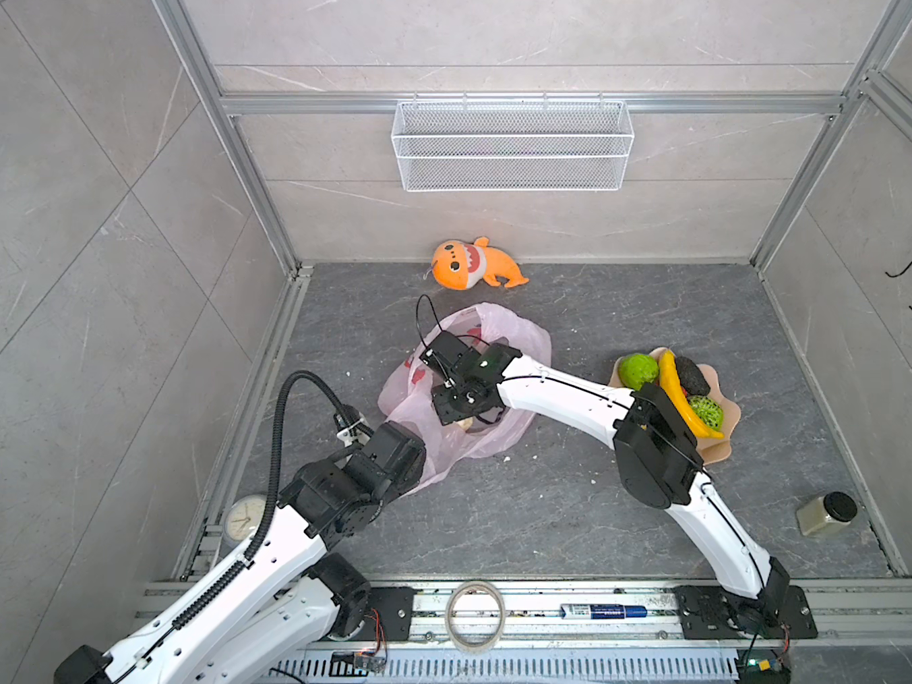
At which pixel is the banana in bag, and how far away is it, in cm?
(669, 360), 94.5 cm
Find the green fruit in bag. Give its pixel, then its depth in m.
(706, 409), 0.885 m
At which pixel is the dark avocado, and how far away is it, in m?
(694, 383), 0.932 m
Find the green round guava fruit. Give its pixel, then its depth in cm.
(634, 369), 92.4 cm
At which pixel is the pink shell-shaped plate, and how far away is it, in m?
(712, 450), 0.887 m
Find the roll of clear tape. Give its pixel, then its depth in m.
(474, 583), 0.761 m
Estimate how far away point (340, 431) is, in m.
0.696
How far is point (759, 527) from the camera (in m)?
0.836
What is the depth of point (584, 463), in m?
0.914
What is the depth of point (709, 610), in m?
0.748
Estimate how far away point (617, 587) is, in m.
0.781
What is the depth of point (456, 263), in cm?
111.0
